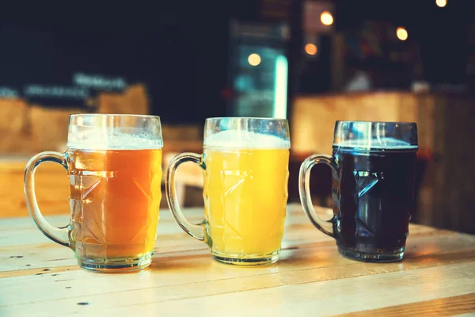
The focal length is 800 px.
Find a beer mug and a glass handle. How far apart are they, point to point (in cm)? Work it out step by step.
Beer mug: pixel (107, 190), depth ≈ 77.7 cm
Glass handle: pixel (32, 201), depth ≈ 79.4 cm
Offset in the image plane ≈ 7.8 cm
Depth offset = 79.4 - 77.7 = 1.7 cm
Distance = sqrt(offset in the image plane^2 + depth offset^2) = sqrt(7.8^2 + 1.7^2) = 8.0 cm
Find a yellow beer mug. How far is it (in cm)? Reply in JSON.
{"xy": [239, 189], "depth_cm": 80.6}
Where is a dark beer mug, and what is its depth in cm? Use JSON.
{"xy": [368, 188], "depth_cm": 83.4}
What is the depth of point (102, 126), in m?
0.782
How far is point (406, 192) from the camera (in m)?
0.841
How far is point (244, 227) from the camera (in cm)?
80.9
